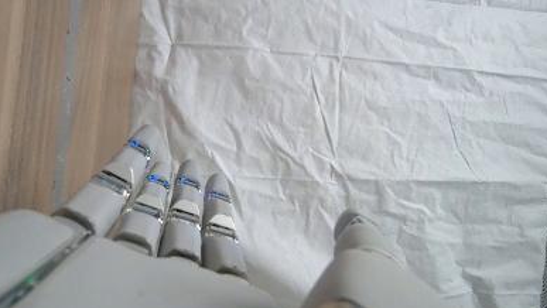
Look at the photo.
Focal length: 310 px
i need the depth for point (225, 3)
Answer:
21.6 in
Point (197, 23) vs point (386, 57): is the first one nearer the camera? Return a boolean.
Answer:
true
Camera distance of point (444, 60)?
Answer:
25.6 in
